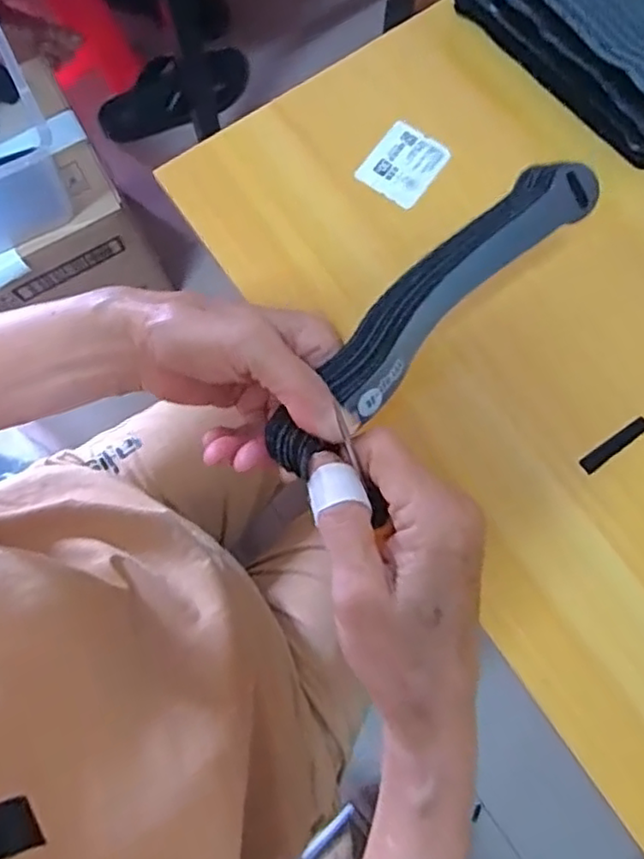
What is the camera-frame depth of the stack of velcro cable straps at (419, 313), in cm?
28.9
